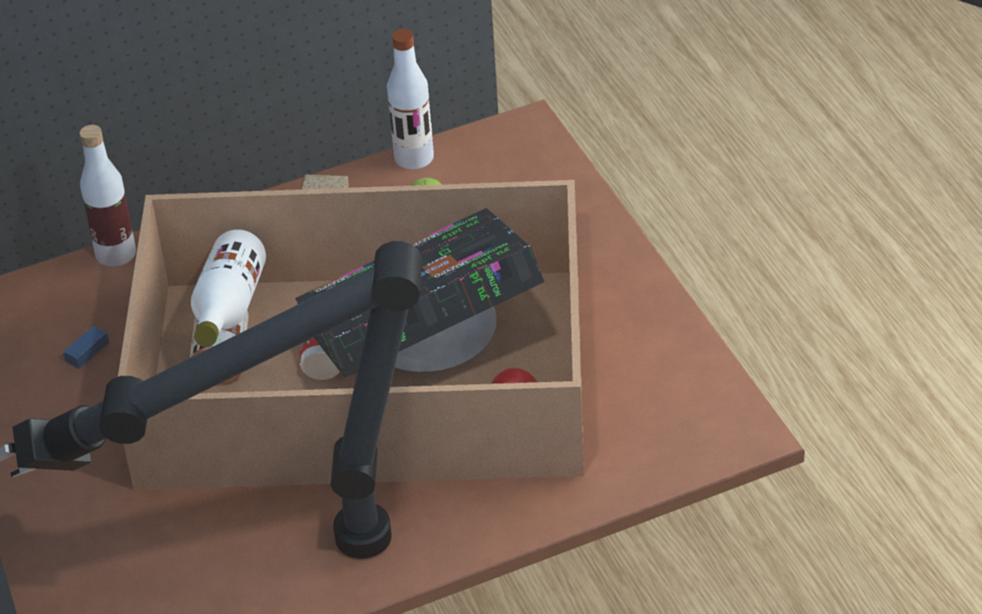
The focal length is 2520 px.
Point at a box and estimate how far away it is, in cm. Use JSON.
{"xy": [86, 347], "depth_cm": 352.7}
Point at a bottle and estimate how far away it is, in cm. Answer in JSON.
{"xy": [409, 106], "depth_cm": 371.3}
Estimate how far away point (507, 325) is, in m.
3.543
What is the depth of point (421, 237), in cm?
356.8
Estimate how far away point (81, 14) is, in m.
3.715
